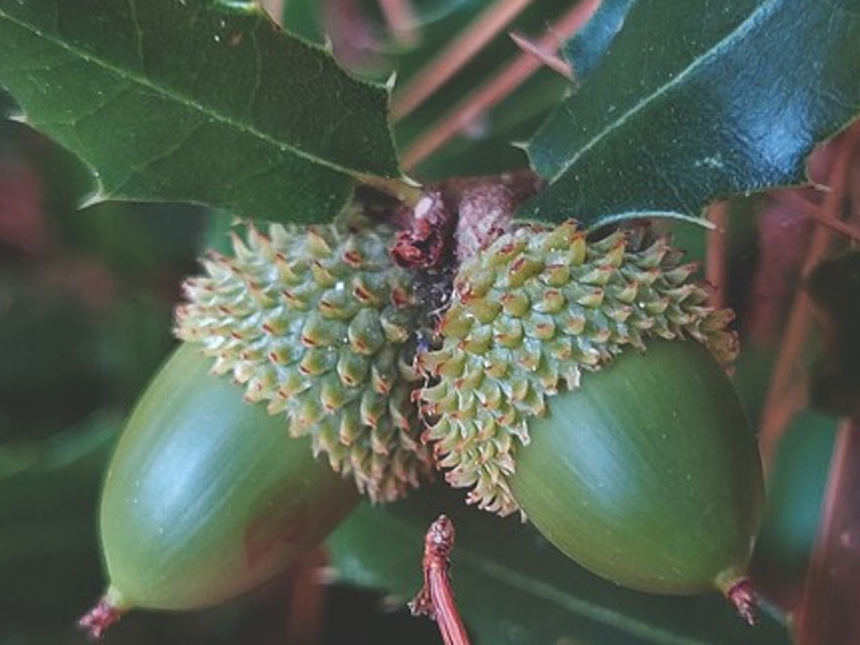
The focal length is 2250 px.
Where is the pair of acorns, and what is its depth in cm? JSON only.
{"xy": [430, 393], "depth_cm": 15.9}
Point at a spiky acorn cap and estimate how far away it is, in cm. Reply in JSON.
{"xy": [546, 337], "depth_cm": 15.4}
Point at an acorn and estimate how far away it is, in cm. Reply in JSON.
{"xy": [265, 415], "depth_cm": 16.3}
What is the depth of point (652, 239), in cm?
16.4
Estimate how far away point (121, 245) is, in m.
0.26
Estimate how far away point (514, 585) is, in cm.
18.9
